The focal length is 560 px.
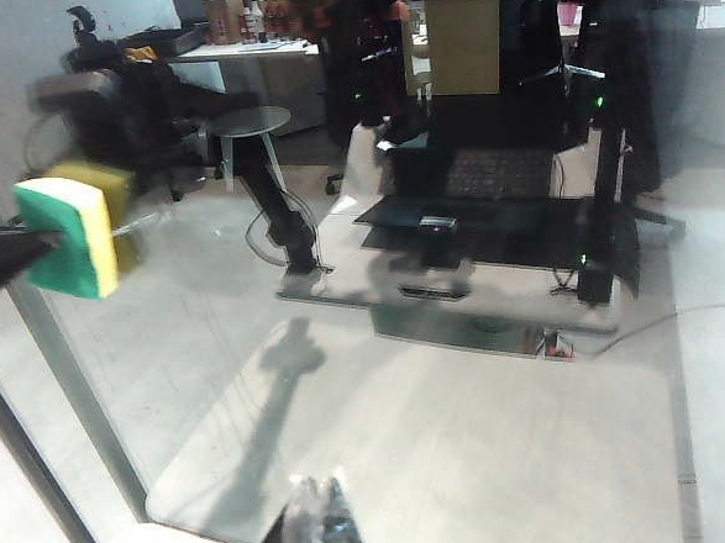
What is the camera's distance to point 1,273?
0.467 meters

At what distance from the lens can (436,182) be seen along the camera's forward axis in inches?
59.70

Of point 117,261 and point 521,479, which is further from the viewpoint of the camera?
point 521,479

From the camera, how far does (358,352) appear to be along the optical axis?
1073 millimetres

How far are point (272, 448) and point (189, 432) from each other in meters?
0.156

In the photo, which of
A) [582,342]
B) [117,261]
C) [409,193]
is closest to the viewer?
[117,261]

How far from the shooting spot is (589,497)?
762 millimetres

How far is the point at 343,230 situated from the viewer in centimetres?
141.9

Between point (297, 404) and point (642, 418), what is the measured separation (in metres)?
0.557

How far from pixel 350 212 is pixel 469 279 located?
1.452 feet

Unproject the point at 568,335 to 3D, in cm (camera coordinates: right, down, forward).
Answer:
(38.4, 11.8, 104.1)

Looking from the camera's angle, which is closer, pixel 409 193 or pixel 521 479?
pixel 521 479

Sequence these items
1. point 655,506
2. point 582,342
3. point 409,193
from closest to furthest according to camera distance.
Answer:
point 655,506 → point 582,342 → point 409,193

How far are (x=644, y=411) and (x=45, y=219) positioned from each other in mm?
854

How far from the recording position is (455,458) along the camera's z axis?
2.763 feet

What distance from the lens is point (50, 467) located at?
0.790 meters

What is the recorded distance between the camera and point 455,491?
795 mm

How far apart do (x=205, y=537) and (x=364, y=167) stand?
41.53 inches

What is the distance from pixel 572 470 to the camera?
0.799 m

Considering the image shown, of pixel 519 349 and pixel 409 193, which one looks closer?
pixel 519 349

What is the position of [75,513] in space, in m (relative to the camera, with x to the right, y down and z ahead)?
(-0.412, 0.349, 0.828)

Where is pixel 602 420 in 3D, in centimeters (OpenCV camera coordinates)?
(37.2, 23.1, 87.1)

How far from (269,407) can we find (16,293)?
0.445 m
